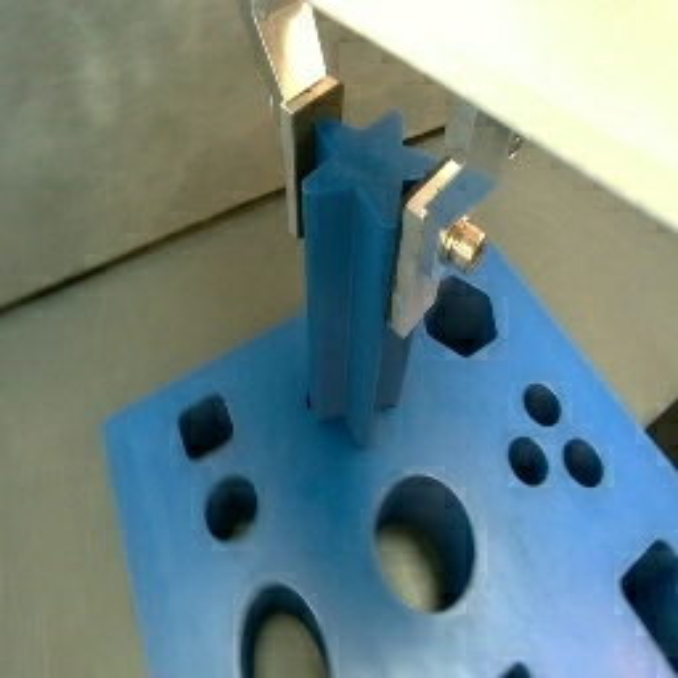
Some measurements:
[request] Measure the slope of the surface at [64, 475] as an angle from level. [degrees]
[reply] 0
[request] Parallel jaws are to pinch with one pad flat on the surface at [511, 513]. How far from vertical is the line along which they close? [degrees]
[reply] 0
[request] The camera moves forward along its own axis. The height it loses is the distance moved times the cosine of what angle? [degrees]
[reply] 37
